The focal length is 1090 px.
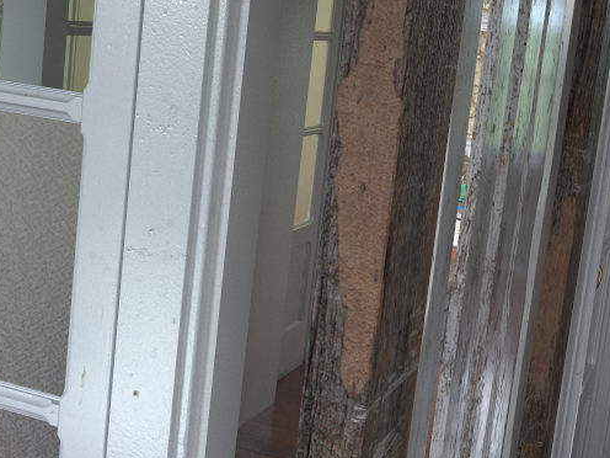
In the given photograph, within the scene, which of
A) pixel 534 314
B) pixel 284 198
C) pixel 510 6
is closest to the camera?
pixel 510 6

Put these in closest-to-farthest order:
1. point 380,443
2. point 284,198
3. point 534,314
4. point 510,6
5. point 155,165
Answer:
point 380,443
point 155,165
point 510,6
point 534,314
point 284,198

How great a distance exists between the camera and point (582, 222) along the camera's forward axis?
7.65 feet

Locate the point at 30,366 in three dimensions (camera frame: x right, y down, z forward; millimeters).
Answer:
(-391, 194, 1575)

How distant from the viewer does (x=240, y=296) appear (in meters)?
1.50

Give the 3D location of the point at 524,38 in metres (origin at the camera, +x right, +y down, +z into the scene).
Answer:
(0.34, -0.30, 1.67)

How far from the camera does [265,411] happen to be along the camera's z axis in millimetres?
4772

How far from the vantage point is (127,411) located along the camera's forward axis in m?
1.49

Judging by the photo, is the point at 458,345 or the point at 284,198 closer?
the point at 458,345

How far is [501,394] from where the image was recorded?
6.59 feet

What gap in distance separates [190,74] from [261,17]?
0.12m

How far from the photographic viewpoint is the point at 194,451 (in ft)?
4.91

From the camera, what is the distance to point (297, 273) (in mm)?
5187

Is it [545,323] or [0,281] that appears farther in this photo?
[545,323]

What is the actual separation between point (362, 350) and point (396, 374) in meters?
0.10

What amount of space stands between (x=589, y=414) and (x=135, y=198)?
105 inches

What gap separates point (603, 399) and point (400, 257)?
2869 millimetres

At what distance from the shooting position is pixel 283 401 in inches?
193

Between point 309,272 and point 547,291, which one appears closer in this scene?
point 547,291

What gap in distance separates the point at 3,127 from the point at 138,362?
382mm

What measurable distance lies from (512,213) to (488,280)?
131mm

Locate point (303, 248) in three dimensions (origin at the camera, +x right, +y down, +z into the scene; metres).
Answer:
(-0.01, 0.09, 5.20)

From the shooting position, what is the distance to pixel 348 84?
1.02 m
